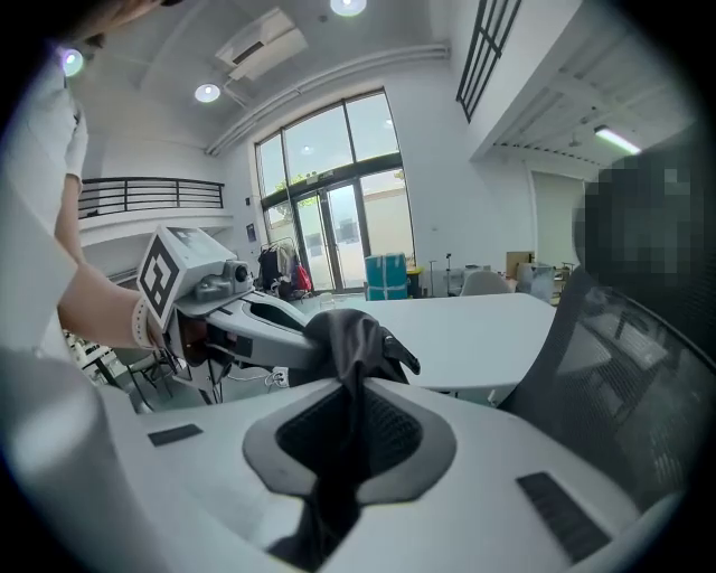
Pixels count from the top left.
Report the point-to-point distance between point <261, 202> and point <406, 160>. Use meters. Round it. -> 3.4
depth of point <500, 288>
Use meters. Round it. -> 1.0
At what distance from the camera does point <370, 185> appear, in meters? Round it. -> 2.9
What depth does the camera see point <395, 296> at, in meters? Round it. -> 2.3
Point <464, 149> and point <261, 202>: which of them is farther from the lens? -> point <261, 202>
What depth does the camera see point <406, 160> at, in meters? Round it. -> 2.4
